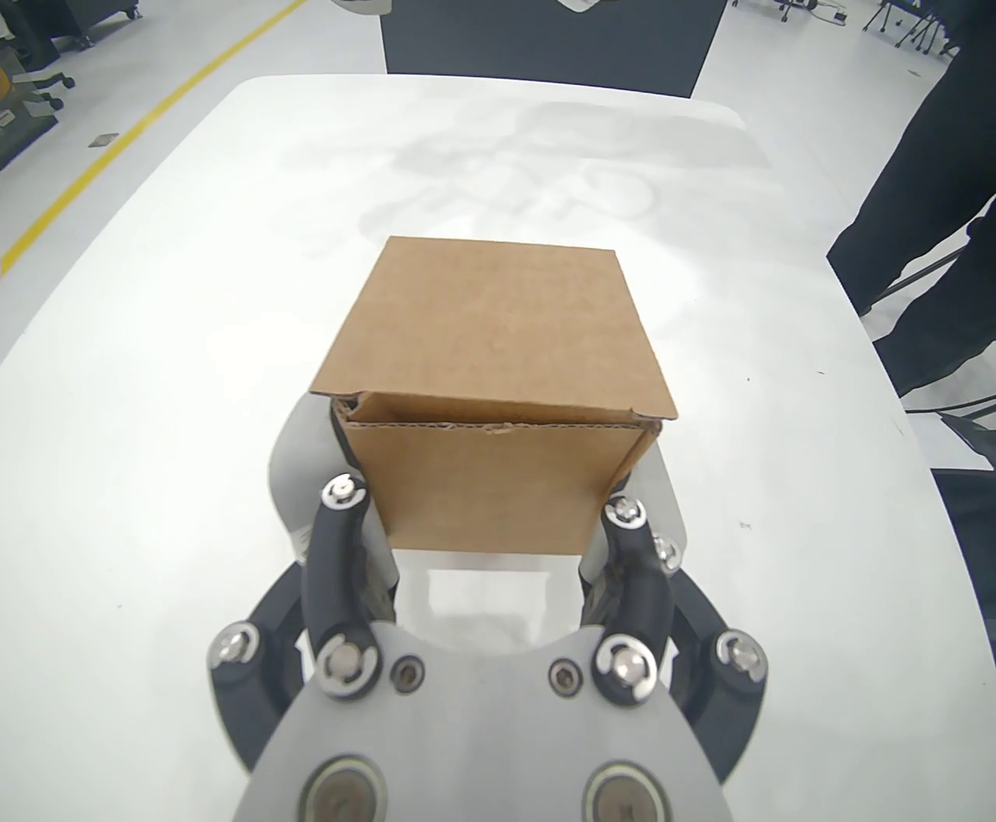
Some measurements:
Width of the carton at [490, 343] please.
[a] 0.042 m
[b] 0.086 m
b
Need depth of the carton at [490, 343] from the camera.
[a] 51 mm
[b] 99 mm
b
